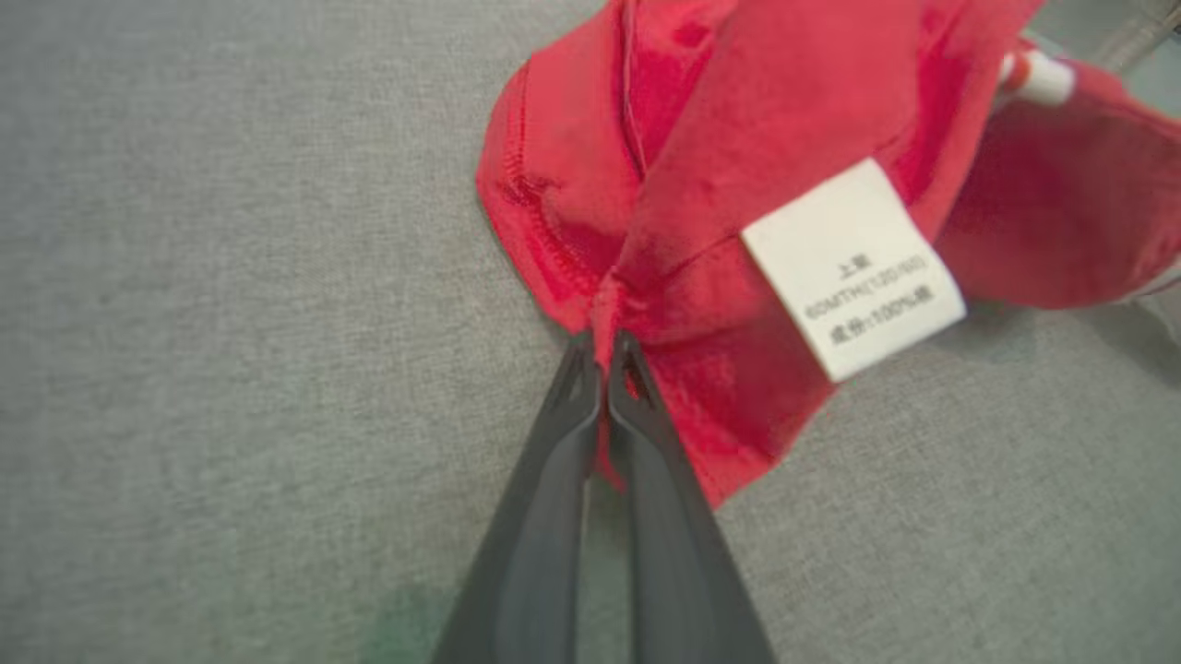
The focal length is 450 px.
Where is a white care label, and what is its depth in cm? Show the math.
Location: (852, 266)
Opposite edges: (806, 193), (902, 348)
Size in pixels = √((902 − 806)² + (348 − 193)²) = 182 px
Physical size ≈ 3.1 cm
Distance = focal length × physical size / size in pixels = 450 × 3.1 / 182 = 7.7 cm
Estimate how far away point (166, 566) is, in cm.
7.8
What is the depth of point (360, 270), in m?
0.11
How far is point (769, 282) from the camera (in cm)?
8.2
